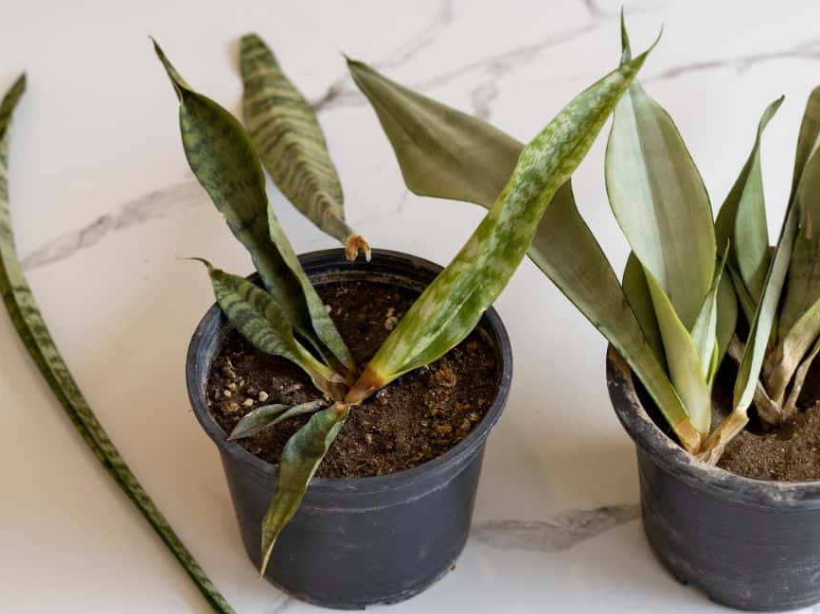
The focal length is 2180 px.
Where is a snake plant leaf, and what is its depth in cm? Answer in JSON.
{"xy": [559, 233], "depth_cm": 98.1}
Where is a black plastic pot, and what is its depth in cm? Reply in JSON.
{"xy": [356, 511], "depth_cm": 97.6}
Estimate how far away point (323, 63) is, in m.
1.305
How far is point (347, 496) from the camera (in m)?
0.958
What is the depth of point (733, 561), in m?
1.012
